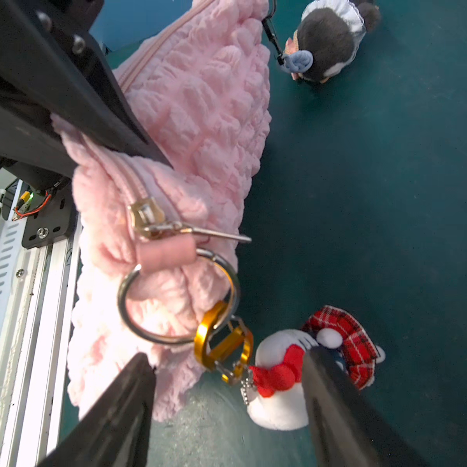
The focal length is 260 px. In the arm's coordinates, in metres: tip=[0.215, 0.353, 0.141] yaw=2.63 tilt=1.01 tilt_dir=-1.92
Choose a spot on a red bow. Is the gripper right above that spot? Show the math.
Red bow: at (279, 378)
Spot straight below the gripper: (262, 379)
Offset right in the picture ≈ 0.017 m
Offset up in the picture ≈ -0.001 m
Picture right, in the arm's axes = (cos(yaw), sin(yaw)) = (cos(2.63), sin(2.63)) = (-0.872, 0.490)
Picture up, in the arm's axes = (-sin(yaw), cos(yaw)) = (-0.490, -0.872)
Move = offset right × picture right + offset up × picture up = 0.017 × (-0.872, 0.490) + (-0.001) × (-0.490, -0.872) = (-0.014, 0.009) m
Goal = tip + move = (0.215, 0.353) + (-0.014, 0.009) = (0.201, 0.362) m
Length of the move = √((-0.014)² + 0.009²) = 0.017 m
Lined up (within 0.02 m)? 0.017 < 0.02, so yes
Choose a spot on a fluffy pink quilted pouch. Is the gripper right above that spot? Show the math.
Fluffy pink quilted pouch: at (193, 78)
Spot straight below the gripper: (262, 379)
Offset right in the picture ≈ -0.009 m
Offset up in the picture ≈ 0.127 m
Picture right, in the arm's axes = (cos(yaw), sin(yaw)) = (cos(2.63), sin(2.63)) = (-0.872, 0.490)
Picture up, in the arm's axes = (-sin(yaw), cos(yaw)) = (-0.490, -0.872)
Move = offset right × picture right + offset up × picture up = -0.009 × (-0.872, 0.490) + 0.127 × (-0.490, -0.872) = (-0.054, -0.115) m
Goal = tip + move = (0.215, 0.353) + (-0.054, -0.115) = (0.161, 0.238) m
Length of the move = √((-0.054)² + (-0.115)²) = 0.127 m
Lined up (within 0.02 m)? 0.127 ≥ 0.02, so no
